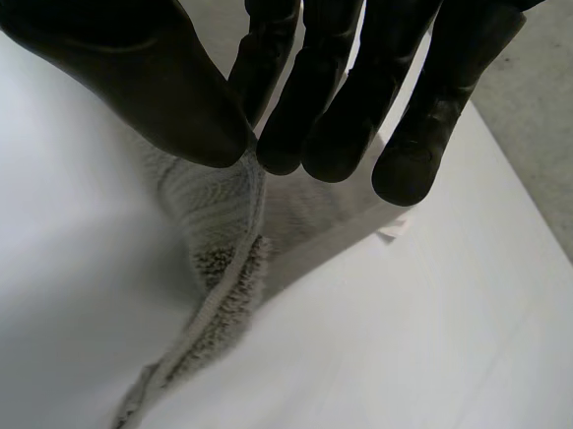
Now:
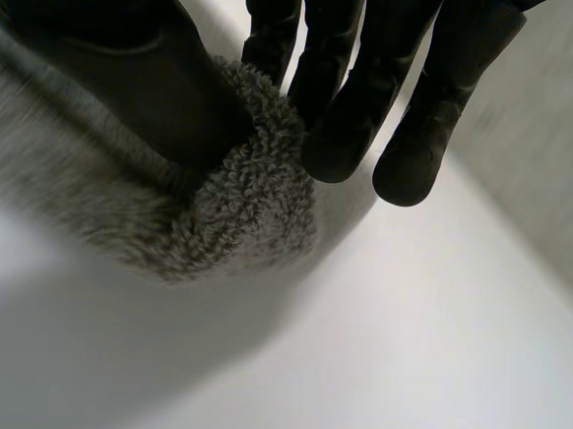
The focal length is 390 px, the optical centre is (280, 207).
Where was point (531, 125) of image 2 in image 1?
[546, 64]
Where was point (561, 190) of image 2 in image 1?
[561, 126]
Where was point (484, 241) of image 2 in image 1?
[477, 164]
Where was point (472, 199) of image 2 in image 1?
[478, 128]
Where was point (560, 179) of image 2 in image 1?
[562, 116]
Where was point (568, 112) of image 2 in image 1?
out of view
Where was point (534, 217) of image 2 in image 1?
[533, 149]
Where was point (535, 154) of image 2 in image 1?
[544, 92]
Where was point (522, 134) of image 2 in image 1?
[536, 72]
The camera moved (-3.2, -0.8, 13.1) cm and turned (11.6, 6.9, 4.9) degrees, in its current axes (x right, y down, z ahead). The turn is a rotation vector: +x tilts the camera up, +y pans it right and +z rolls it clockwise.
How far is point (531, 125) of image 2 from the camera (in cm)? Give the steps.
Same point in image 1: (546, 64)
Lens distortion: small
Corrected for the turn = (546, 64) rotated by (-11.6, -6.9, -4.9) degrees = (462, 137)
Parallax in x = 462 - 531 = -69 px
Pixels from centre = 462 - 280 = 182 px
Depth = (focal length × move right - pixels from centre × move ahead) / parallax = (390 × (-3.2) - 182 × 13.1) / (-69) = (-1248 - 2384.2) / (-69) = -3632.2 / (-69) = 52.6 cm
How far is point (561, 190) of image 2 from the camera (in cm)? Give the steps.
Same point in image 1: (561, 126)
Lens distortion: small
Corrected for the turn = (561, 126) rotated by (-11.6, -6.9, -4.9) degrees = (485, 190)
Parallax in x = 485 - 561 = -76 px
Pixels from centre = 485 - 280 = 205 px
Depth = (focal length × move right - pixels from centre × move ahead) / parallax = (390 × (-3.2) - 205 × 13.1) / (-76) = (-1248 - 2685.5) / (-76) = -3933.5 / (-76) = 51.8 cm
